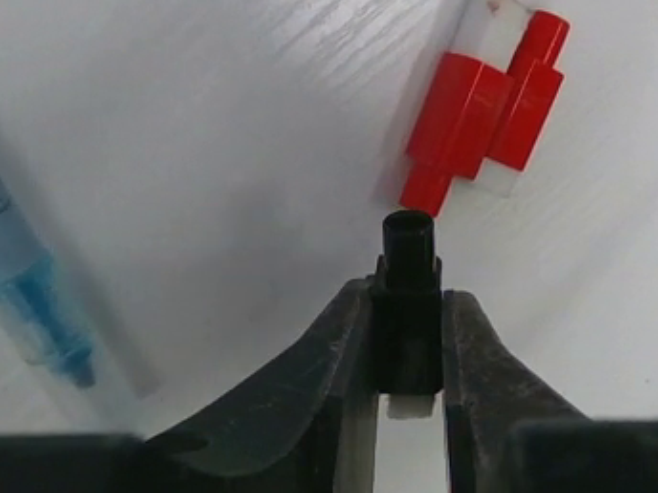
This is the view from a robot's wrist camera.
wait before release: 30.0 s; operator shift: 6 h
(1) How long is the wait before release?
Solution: The wait before release is 30.0 seconds.
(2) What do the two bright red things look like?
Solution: Red plastic caps
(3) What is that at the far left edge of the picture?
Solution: It looks like a marker or pen with a translucent blue end.
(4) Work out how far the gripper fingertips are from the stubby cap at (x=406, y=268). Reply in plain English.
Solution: The Euclidean distance from the gripper fingertips to the stubby cap at (x=406, y=268) is 0.6 in.
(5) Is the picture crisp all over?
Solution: No, it's rather soft, and the parts along the bottom and left edges are especially blurry.
